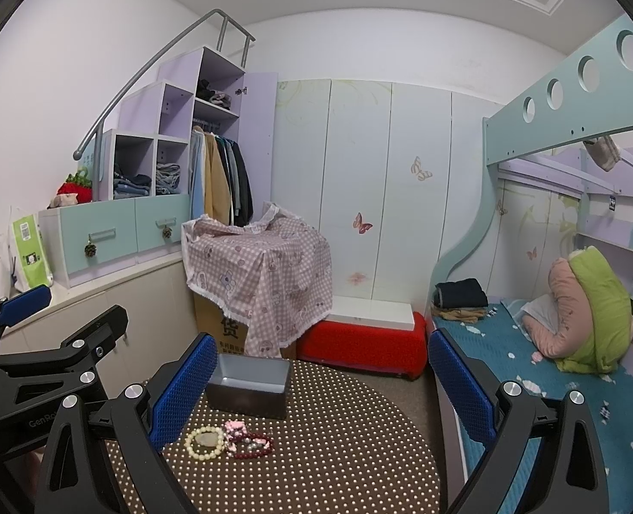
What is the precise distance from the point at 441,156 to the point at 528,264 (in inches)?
37.68

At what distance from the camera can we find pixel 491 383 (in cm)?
6.6

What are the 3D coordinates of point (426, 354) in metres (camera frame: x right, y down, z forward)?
(0.640, 0.565, 1.380)

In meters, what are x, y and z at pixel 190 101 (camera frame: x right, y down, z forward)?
(-0.685, -0.849, 1.145)

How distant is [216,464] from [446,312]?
1405 mm

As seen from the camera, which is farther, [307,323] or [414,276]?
[414,276]

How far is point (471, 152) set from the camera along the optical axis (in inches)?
54.42

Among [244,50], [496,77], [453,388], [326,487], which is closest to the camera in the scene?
[453,388]

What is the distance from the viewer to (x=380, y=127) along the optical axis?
59.28 inches

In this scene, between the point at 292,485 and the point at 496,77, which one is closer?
the point at 292,485

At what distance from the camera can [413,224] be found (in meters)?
1.590

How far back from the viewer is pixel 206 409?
1.279 ft

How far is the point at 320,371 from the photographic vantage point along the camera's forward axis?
536mm

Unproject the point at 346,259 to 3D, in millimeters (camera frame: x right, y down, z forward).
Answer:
(196, 18, 1753)

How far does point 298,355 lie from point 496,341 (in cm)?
116.2

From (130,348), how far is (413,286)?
1647mm

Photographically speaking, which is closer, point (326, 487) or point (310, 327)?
point (326, 487)

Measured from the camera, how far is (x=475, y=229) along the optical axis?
57.44 inches

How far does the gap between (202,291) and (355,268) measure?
997 millimetres

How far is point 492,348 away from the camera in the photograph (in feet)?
3.416

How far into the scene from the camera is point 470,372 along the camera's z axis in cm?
7.4

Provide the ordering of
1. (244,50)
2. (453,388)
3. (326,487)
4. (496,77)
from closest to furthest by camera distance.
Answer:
1. (453,388)
2. (326,487)
3. (496,77)
4. (244,50)

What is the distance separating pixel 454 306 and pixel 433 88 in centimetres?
139.2
